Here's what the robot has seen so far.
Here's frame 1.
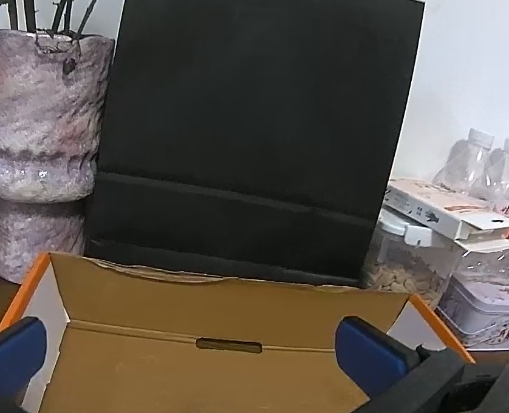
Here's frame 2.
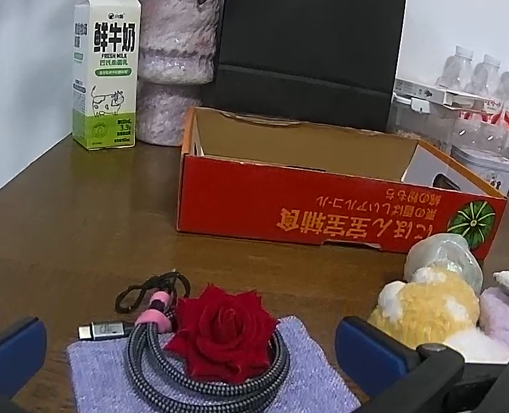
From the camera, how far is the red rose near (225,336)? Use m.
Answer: approximately 0.222 m
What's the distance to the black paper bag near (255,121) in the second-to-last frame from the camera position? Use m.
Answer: approximately 0.371 m
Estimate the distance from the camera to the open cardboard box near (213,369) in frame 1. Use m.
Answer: approximately 0.350 m
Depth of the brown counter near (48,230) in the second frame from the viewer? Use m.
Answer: approximately 0.360 m
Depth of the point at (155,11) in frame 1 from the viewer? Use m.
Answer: approximately 0.335 m
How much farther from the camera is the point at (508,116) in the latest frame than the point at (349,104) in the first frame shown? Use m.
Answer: 0.336 m
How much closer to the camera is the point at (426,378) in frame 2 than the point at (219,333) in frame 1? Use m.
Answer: 0.294 m
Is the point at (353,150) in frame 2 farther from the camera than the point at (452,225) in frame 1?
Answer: yes
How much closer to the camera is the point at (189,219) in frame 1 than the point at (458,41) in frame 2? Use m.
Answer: 0.316 m
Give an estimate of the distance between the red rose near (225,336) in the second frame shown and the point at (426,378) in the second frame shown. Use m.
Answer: approximately 0.150 m
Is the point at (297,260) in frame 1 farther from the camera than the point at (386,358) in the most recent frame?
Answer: yes
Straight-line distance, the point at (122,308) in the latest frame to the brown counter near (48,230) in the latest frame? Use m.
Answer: approximately 0.131 m
